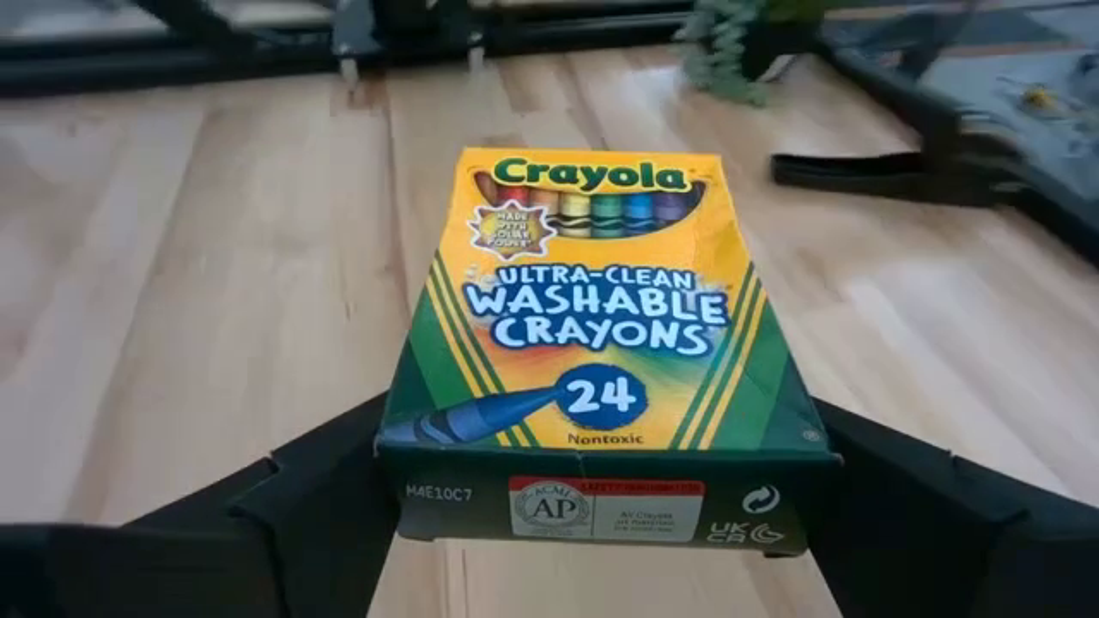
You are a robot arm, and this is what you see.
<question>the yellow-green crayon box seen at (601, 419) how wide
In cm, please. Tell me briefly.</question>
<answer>The true width of the yellow-green crayon box seen at (601, 419) is 6.1 cm.</answer>
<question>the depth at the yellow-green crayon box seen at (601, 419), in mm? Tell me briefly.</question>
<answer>Looking through the camera, the yellow-green crayon box seen at (601, 419) is about 80 mm away.</answer>
